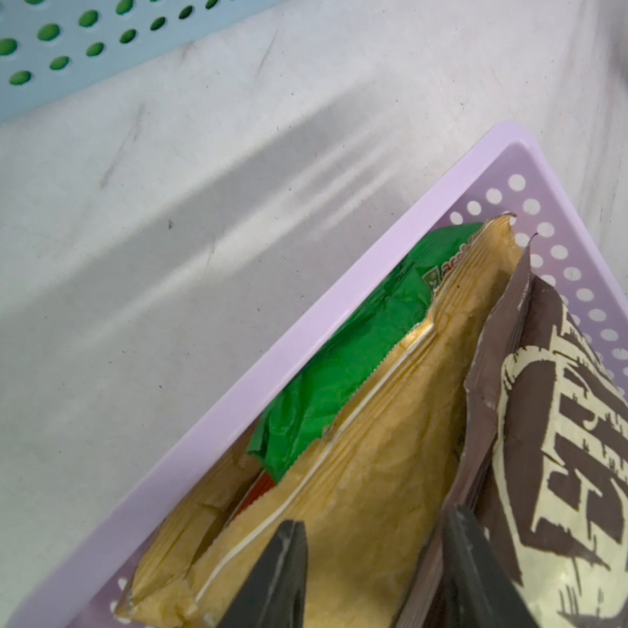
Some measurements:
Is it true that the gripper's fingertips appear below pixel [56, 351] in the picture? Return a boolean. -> true
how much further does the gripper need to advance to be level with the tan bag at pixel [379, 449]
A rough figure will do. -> approx. 3 cm
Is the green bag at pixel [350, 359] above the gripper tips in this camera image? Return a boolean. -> true
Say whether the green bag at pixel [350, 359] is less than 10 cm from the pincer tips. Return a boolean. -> true
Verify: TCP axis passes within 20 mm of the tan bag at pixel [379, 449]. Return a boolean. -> true
